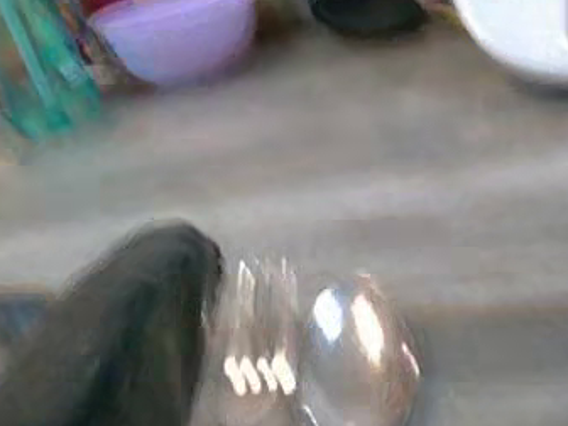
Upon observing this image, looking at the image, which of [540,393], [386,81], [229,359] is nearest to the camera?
[540,393]

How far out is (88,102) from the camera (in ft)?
1.893

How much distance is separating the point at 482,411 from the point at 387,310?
6.2 cm

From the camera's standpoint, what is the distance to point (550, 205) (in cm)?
29.1

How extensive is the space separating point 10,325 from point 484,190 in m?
0.208

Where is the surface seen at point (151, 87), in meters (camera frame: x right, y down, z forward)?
(-0.114, -0.110, 0.618)

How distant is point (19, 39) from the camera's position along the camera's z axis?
0.522 metres

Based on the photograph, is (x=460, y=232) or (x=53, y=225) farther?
(x=53, y=225)

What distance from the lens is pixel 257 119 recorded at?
0.486m

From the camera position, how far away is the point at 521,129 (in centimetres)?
37.1

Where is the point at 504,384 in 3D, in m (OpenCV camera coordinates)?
(0.068, 0.053, 0.202)

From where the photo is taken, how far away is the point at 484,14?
0.385 metres

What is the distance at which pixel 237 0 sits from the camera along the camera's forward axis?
22.62 inches

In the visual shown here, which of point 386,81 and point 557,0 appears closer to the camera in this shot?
point 557,0

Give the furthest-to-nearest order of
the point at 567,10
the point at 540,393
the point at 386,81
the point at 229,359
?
1. the point at 386,81
2. the point at 567,10
3. the point at 229,359
4. the point at 540,393

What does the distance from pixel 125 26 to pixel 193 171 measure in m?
0.227

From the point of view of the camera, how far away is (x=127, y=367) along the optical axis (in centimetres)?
7.0

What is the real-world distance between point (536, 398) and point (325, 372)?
69mm

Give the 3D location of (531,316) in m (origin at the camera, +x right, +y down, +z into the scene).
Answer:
(0.085, 0.036, 0.226)

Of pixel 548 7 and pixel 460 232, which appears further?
pixel 548 7

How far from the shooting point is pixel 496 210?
0.297 metres

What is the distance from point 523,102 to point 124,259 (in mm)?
365

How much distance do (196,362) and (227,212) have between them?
0.882ft
